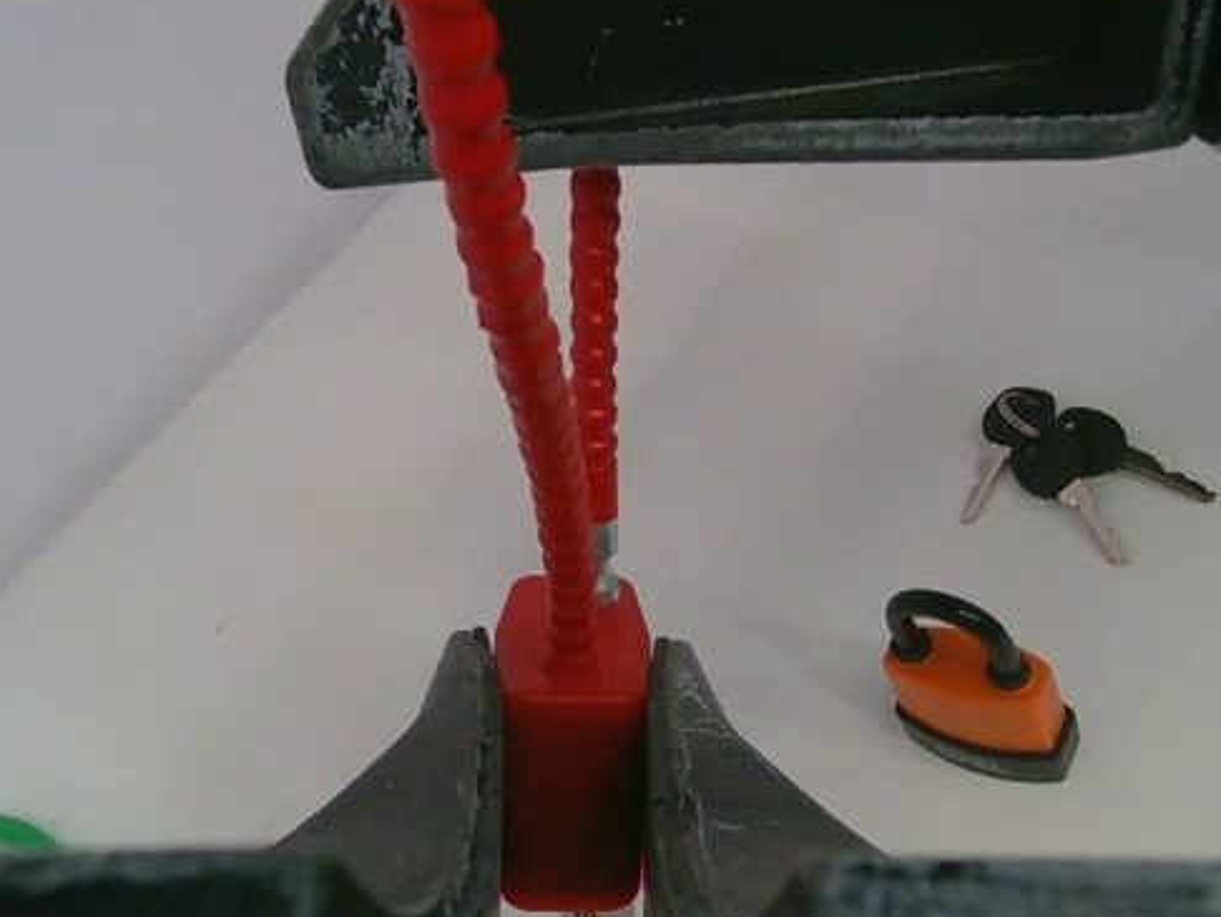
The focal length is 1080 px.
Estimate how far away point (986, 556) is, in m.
0.340
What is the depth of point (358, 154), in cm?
10.6
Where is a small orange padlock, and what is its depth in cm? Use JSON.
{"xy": [978, 694], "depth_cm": 27.3}
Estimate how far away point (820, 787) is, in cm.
31.7
